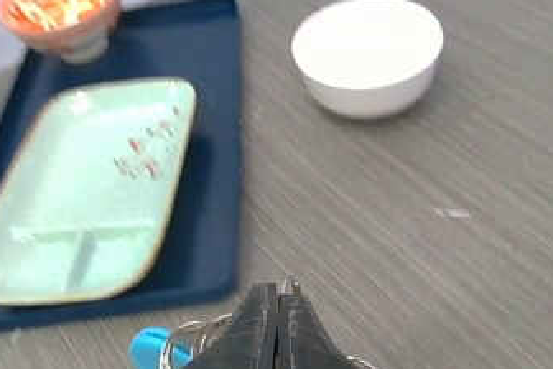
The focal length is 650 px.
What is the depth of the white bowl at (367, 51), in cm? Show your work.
Physical span ≈ 10.4 cm
Opposite edges: (293, 56), (438, 56)
Span in pixels = 438 − 293 = 145 px
Depth = focal length × physical span ÷ span in pixels = 650 × 10.4 ÷ 145 = 46.6 cm
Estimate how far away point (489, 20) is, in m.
0.553
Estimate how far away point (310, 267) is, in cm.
41.3
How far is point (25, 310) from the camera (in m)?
0.415
